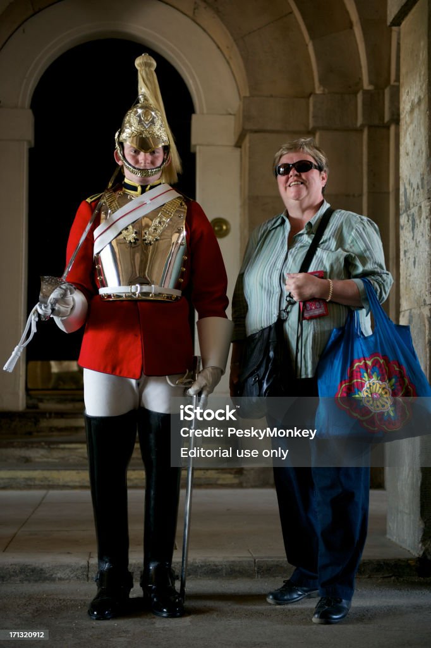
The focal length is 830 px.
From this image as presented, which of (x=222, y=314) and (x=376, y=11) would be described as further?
(x=376, y=11)

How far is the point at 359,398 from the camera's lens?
11.2ft

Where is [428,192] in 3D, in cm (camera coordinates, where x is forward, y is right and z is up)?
(450, 115, 71)

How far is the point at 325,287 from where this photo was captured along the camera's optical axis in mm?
3453

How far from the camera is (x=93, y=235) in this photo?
3664 mm

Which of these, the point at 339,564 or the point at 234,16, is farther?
the point at 234,16

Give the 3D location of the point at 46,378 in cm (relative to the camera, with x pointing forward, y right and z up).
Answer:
(912, -186, -60)

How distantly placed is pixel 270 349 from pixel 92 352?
0.76m

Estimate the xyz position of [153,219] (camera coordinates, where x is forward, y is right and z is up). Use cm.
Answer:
(362, -27, 45)

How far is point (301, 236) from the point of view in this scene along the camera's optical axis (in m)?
3.68

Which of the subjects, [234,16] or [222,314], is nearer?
[222,314]

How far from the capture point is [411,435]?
349 cm

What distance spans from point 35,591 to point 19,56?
19.2 ft

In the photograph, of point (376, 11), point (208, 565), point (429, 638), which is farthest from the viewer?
point (376, 11)

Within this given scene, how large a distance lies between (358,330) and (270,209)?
426 centimetres

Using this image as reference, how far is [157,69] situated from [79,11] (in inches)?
37.9

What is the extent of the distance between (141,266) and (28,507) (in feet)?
10.1

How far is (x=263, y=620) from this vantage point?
11.7 feet

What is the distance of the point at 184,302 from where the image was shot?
3723mm

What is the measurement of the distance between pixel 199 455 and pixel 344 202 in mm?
4210

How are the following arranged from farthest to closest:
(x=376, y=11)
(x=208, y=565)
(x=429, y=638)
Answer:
1. (x=376, y=11)
2. (x=208, y=565)
3. (x=429, y=638)

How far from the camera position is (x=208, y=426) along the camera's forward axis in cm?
369

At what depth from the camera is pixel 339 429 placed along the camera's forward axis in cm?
346
